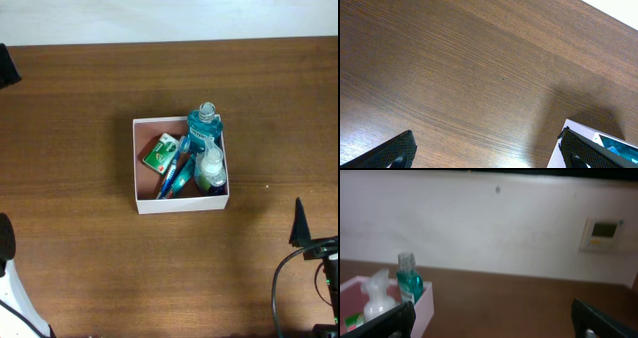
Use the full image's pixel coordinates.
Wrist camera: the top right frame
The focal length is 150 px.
Question: Find the distance between the container at column 586, row 130 and the camera.
Answer: ~12.0 inches

Question: i need the depth for the spot at pixel column 596, row 96
Answer: ~15.3 inches

Question: Could you estimate how far the spot at pixel column 401, row 54 is from the camera?
Answer: ~13.2 inches

Question: The spot at pixel column 491, row 57 vs the spot at pixel column 384, row 159: is the first one nearer the camera?
Answer: no

Question: In this image, is the spot at pixel column 489, row 52 over 5.7 inches away from the camera?
Answer: yes

Question: What's the range from the camera to the spot at pixel column 426, row 80?
Answer: ~13.6 inches

Question: What is the distance between the camera and the spot at pixel column 369, row 143?
Answer: ~13.2 inches

Question: Give the 3D distance separating the container at column 586, row 130 and the spot at pixel column 426, row 80.
Answer: ~14.2 inches

